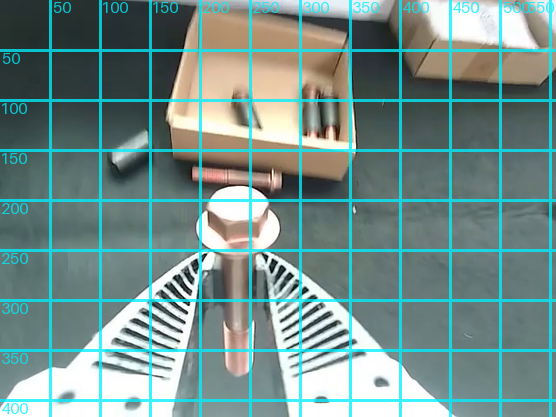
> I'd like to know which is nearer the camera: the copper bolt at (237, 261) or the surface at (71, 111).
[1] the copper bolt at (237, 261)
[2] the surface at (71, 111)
1
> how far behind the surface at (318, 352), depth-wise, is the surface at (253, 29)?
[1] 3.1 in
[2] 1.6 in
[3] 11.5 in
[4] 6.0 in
3
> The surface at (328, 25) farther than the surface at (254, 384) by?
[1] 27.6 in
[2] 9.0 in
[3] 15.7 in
2
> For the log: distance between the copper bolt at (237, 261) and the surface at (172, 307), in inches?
0.9 in.
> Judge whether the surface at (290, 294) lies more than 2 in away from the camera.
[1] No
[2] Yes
2
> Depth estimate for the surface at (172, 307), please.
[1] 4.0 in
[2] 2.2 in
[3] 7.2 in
1
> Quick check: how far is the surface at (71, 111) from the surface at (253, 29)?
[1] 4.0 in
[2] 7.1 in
2
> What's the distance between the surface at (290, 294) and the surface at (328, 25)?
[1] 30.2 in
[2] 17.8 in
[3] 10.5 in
2
